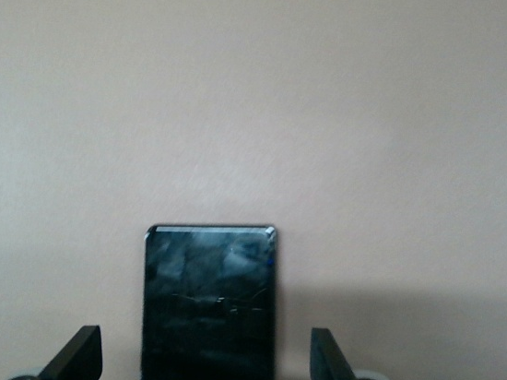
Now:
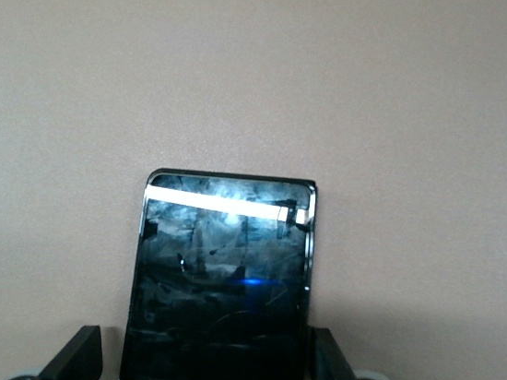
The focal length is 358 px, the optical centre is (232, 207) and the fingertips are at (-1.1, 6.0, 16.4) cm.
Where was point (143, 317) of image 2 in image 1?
[152, 337]
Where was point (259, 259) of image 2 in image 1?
[234, 290]
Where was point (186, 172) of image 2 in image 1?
[175, 225]
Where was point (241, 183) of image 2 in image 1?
[216, 232]
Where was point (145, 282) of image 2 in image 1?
[151, 313]
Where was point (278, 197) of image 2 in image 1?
[246, 241]
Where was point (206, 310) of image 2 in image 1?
[197, 333]
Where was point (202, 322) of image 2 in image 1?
[195, 342]
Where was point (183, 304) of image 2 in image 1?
[180, 329]
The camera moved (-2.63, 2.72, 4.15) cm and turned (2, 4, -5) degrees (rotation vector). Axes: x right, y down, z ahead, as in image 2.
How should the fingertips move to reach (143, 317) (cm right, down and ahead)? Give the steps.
Match in image 1: (152, 337)
Lens distortion: small
Corrected for the turn = (152, 337) rotated by (-2, -4, 5) degrees = (112, 345)
Disparity in x = 112 - 143 = -31 px
Pixels from centre = 112 - 232 = -120 px
Depth = (focal length * move right - pixels from centre * move ahead) / disparity = (358 * (-2.63) - (-120) * 4.15) / (-31) = (-941.54 - (-498)) / (-31) = -443.54 / (-31) = 14.3 cm
Right of the camera = (x - centre x) * depth / focal length = (143 - 232) * 14.3 / 358 = -3.6 cm
Down from the camera = (y - centre y) * depth / focal length = (317 - 207) * 14.3 / 358 = 4.4 cm
Offset = (right, down, depth) - fingertips = (-3.6, 4.4, 14.3) - (-1.1, 6.0, 16.4) = (-2.5, -1.6, -2.1) cm
Would the fingertips close on that exact spot? maybe
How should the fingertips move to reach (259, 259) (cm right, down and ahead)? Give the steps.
Match in image 1: (234, 290)
Lens distortion: small
Corrected for the turn = (234, 290) rotated by (-2, -4, 5) degrees = (201, 302)
Disparity in x = 201 - 259 = -58 px
Pixels from centre = 201 - 232 = -31 px
Depth = (focal length * move right - pixels from centre * move ahead) / disparity = (358 * (-2.63) - (-31) * 4.15) / (-58) = (-941.54 - (-128.65)) / (-58) = -812.89 / (-58) = 14.0 cm
Right of the camera = (x - centre x) * depth / focal length = (259 - 232) * 14.0 / 358 = 1.1 cm
Down from the camera = (y - centre y) * depth / focal length = (259 - 207) * 14.0 / 358 = 2.0 cm
Offset = (right, down, depth) - fingertips = (1.1, 2.0, 14.0) - (-1.1, 6.0, 16.4) = (2.2, -4.0, -2.4) cm
Would the fingertips close on that exact spot? no
